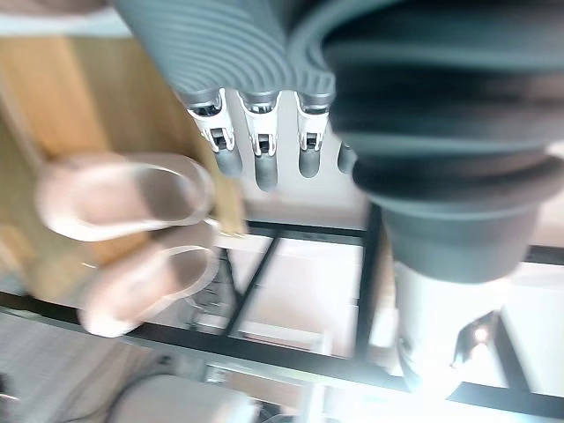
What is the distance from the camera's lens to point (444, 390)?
156 millimetres

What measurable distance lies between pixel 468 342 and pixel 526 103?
3.63 inches

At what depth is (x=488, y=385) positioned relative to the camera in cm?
27.8

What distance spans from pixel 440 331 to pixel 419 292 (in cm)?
2.2

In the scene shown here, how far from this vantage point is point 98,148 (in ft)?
0.972

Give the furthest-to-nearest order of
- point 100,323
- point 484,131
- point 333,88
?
point 100,323, point 333,88, point 484,131

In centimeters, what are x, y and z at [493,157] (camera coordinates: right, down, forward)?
(3.7, -1.1, 4.8)

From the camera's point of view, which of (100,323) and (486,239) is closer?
(486,239)

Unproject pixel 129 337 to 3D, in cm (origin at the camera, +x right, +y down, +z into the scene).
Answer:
(-20.8, 15.1, 34.5)

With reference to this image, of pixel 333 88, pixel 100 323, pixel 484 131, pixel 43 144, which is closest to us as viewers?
pixel 484 131

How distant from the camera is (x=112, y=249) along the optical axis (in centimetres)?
32.1

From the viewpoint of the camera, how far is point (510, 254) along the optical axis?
61mm

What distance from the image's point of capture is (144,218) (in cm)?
33.3

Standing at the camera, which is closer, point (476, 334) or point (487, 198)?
point (487, 198)

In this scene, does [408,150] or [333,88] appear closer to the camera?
[408,150]

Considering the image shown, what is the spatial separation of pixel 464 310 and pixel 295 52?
0.266 feet

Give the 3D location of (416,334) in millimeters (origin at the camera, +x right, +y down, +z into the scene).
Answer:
(53, 48, 111)

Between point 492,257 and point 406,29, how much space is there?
0.160ft

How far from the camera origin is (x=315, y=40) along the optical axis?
61 mm

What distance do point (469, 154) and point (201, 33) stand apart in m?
0.064

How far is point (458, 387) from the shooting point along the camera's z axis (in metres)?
0.277

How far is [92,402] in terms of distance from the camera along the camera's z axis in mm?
827
